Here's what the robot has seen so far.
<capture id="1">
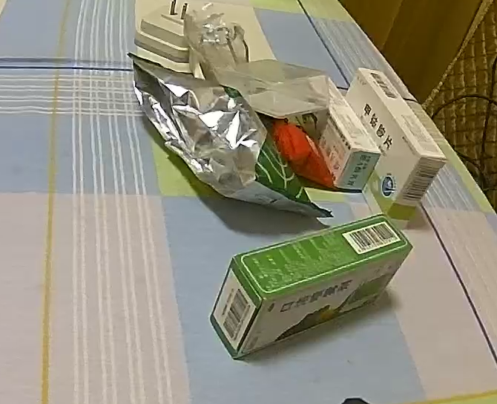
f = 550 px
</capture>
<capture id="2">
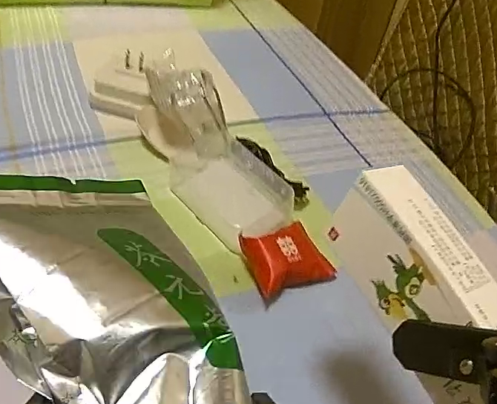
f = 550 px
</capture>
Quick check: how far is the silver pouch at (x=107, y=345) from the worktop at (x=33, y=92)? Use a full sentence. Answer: The segment joining the silver pouch at (x=107, y=345) and the worktop at (x=33, y=92) has a length of 15.8 inches.
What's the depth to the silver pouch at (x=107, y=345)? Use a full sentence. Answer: The camera is separated from the silver pouch at (x=107, y=345) by 5.1 inches.
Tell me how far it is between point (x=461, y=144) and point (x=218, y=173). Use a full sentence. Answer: The segment joining point (x=461, y=144) and point (x=218, y=173) has a length of 26.8 inches.
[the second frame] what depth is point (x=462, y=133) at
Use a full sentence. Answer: Along the camera's viewing axis, point (x=462, y=133) is 37.5 inches out.
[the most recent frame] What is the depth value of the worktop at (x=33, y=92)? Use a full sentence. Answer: Measured from the camera, the worktop at (x=33, y=92) is 18.6 inches away.
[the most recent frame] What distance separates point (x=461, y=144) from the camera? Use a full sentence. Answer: Seen from the camera, point (x=461, y=144) lies at a depth of 37.8 inches.
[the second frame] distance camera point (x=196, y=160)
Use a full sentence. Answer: The photo places point (x=196, y=160) at a depth of 17.5 inches.
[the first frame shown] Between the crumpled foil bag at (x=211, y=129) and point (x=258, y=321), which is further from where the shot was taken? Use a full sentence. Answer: Comparing how far point (x=258, y=321) and the crumpled foil bag at (x=211, y=129) are from the camera, the farther is the crumpled foil bag at (x=211, y=129).
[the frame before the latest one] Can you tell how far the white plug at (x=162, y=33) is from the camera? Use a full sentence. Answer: From where the picture was taken, the white plug at (x=162, y=33) is about 20.4 inches away.
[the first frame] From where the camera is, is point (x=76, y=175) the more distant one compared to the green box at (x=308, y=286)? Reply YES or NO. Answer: YES
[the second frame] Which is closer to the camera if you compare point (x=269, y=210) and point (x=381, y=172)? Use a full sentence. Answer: Of point (x=269, y=210) and point (x=381, y=172), the lower depth value goes to point (x=381, y=172).
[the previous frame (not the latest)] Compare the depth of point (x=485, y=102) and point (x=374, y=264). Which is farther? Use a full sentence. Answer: Depth comparison of point (x=485, y=102) and point (x=374, y=264): the farther is point (x=485, y=102).
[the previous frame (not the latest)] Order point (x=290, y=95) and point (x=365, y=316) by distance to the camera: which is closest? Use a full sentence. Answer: Point (x=290, y=95) and point (x=365, y=316) differ in depth, and the closer of them is point (x=365, y=316).
